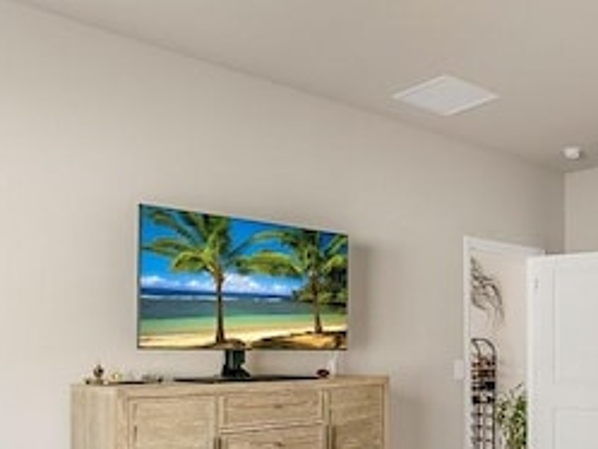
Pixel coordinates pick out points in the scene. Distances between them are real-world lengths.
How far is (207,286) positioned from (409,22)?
5.15 feet

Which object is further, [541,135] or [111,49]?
[541,135]

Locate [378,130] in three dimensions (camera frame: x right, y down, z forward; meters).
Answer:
(0.54, -0.58, 4.40)

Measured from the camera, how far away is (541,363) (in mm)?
4922

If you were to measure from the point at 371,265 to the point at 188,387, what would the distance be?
1.65 m

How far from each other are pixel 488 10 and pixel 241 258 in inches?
65.6

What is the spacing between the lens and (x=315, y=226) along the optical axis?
13.3 feet

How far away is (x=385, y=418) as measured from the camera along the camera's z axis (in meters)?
3.50

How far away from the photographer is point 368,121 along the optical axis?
4369 millimetres

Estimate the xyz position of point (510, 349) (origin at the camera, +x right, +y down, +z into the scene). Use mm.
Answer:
(2065, 1208, 6146)

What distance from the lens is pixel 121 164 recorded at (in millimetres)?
3520

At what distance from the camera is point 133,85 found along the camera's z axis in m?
3.61

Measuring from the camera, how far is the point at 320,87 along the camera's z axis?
4.03 meters

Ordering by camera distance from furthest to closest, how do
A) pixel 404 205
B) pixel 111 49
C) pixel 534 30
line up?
1. pixel 404 205
2. pixel 111 49
3. pixel 534 30

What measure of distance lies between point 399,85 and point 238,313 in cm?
155

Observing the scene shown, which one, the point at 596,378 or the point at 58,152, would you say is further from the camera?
the point at 596,378

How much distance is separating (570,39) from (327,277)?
1.77 metres

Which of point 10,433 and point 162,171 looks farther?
point 162,171

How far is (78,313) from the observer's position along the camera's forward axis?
3306 millimetres

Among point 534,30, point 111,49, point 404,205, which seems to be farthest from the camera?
point 404,205

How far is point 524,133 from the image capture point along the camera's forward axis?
4.47 meters

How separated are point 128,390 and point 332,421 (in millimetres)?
1016

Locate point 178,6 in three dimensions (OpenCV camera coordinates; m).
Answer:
(-0.46, -0.90, 3.25)
